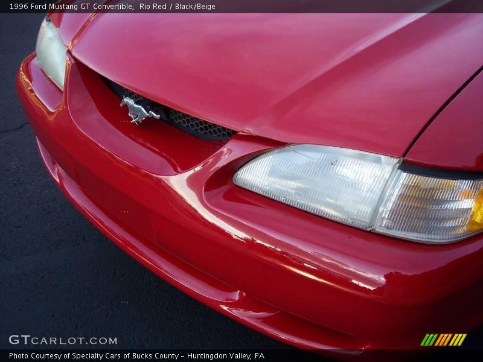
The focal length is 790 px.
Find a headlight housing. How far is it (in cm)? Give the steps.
Position in the image: (51, 53)
Endpoints: (44, 19), (62, 90)
Size in the image = √((62 − 44)² + (90 − 19)²) = 73 px
Real size ≈ 25.1 cm
Distance from the camera = focal length × real size ÷ size in the image = 790 × 25.1 ÷ 73 = 271.6 cm
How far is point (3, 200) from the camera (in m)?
3.282
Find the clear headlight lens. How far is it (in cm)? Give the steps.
Position in the image: (321, 181)
Endpoints: (238, 171), (383, 188)
Size in the image = √((383 − 238)² + (188 − 171)²) = 146 px
Real size ≈ 37.6 cm
Distance from the camera = focal length × real size ÷ size in the image = 790 × 37.6 ÷ 146 = 203.5 cm
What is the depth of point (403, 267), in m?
1.922
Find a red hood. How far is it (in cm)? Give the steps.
Position in the image: (293, 68)
Endpoints: (73, 53), (468, 77)
Size in the image = √((468 − 73)² + (77 − 53)²) = 396 px
Real size ≈ 109.6 cm
Distance from the camera = focal length × real size ÷ size in the image = 790 × 109.6 ÷ 396 = 218.6 cm
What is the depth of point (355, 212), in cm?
199.1
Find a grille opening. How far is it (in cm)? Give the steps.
Position in the image: (175, 115)
Endpoints: (101, 78), (227, 138)
Size in the image = √((227 − 101)² + (138 − 78)²) = 140 px
Real size ≈ 41.4 cm
Distance from the camera = focal length × real size ÷ size in the image = 790 × 41.4 ÷ 140 = 233.6 cm
